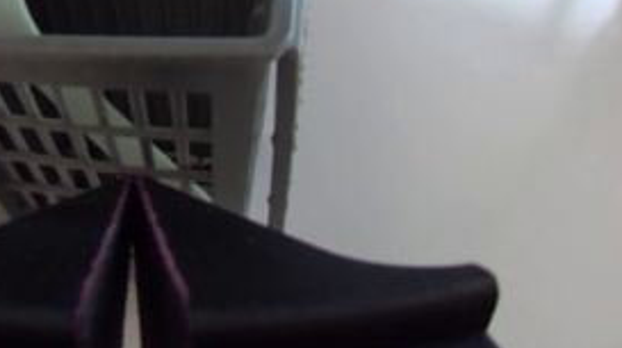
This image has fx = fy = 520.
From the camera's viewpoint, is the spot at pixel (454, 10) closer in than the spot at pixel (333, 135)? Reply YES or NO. NO
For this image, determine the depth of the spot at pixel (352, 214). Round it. 0.19 meters
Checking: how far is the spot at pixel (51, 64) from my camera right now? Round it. 0.07 meters
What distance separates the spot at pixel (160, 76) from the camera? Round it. 0.08 meters
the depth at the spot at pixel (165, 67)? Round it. 0.08 meters
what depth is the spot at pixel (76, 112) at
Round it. 0.10 meters
